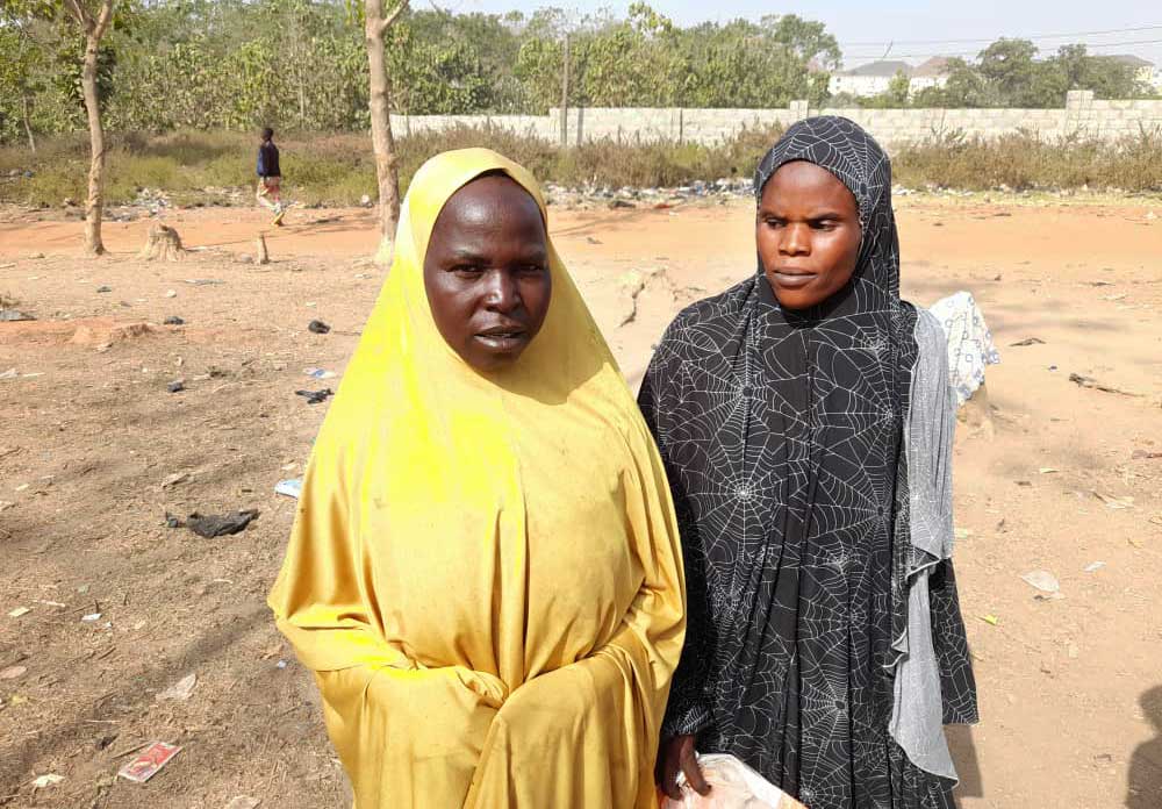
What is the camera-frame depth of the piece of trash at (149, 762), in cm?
261.5
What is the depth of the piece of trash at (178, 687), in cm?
294.9
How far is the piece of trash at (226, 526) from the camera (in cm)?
402.3
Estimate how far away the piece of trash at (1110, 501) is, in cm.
437.5
